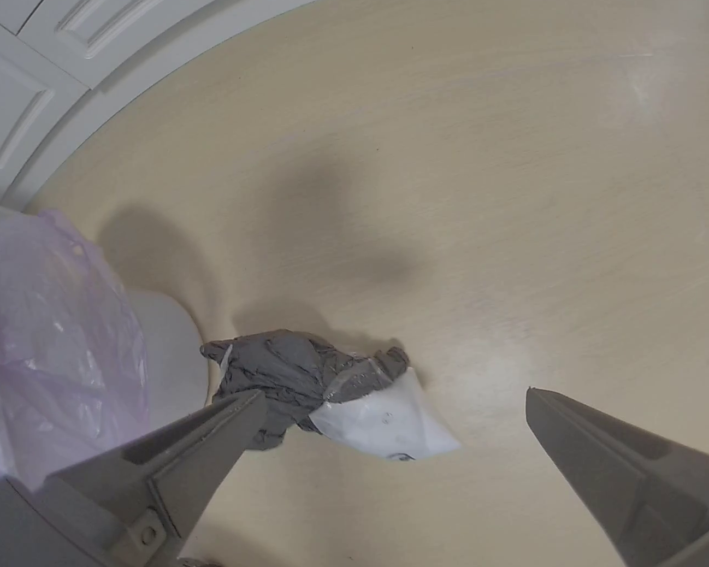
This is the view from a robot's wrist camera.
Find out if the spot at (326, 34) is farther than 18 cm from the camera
yes
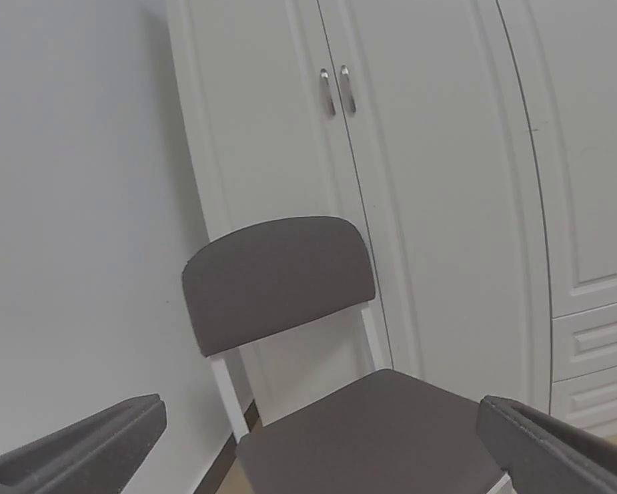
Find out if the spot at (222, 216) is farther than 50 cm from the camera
yes
